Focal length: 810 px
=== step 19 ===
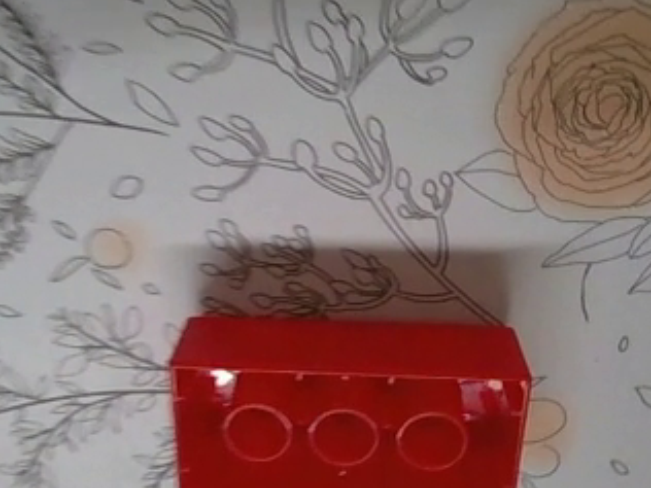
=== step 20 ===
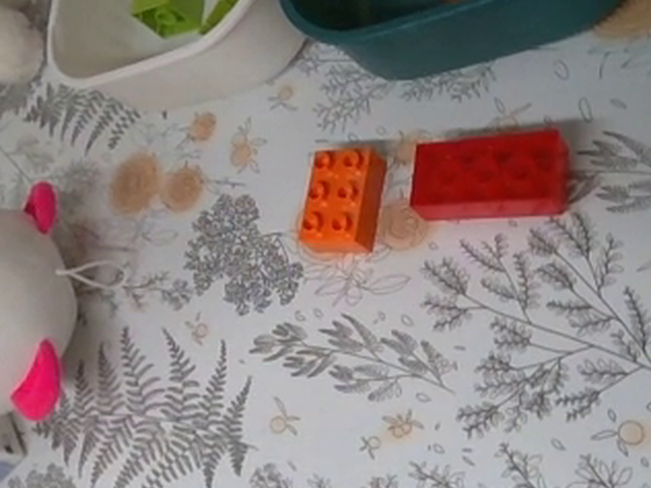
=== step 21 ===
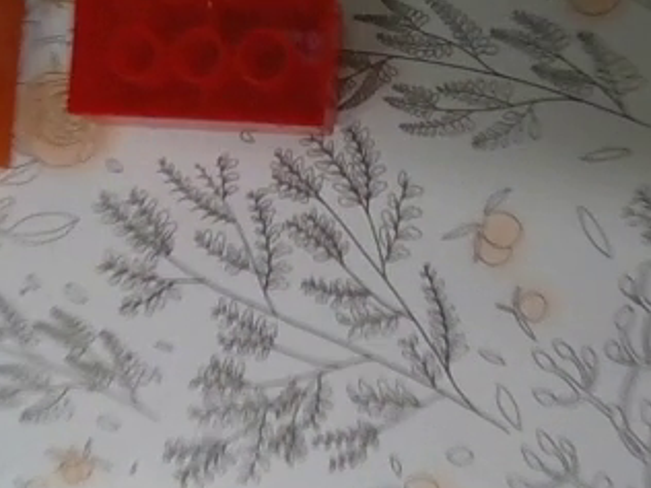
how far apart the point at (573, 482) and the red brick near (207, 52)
roughly 0.137m
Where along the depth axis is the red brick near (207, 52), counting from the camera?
roughly 0.190m
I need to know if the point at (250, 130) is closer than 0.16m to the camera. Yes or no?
no
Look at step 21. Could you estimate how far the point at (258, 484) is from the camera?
roughly 0.212m
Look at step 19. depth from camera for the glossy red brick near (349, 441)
roughly 0.150m
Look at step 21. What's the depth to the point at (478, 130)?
roughly 0.203m
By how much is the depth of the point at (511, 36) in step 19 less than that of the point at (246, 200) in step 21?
0.070m
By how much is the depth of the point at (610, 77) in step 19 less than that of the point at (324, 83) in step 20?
0.302m
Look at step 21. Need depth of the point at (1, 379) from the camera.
roughly 0.222m
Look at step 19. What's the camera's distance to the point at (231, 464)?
roughly 0.152m
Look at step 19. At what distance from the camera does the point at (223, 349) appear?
roughly 0.144m
